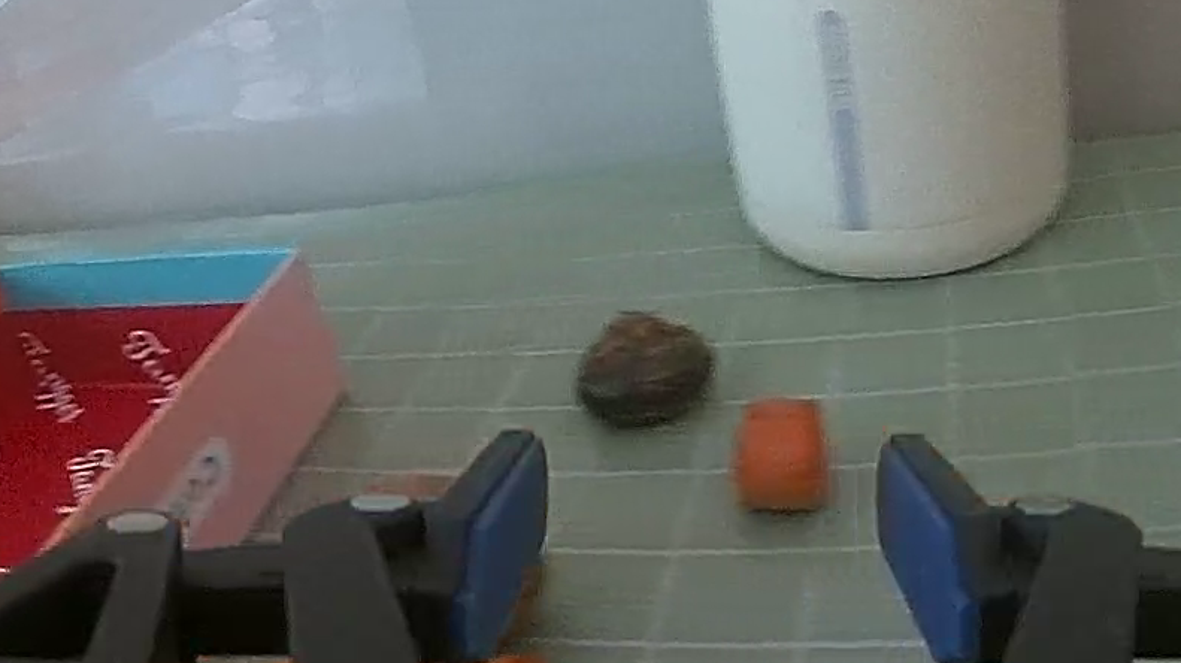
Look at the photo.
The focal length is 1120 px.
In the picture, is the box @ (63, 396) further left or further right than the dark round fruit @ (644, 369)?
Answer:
Left.
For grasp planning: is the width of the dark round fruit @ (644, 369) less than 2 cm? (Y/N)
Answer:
N.
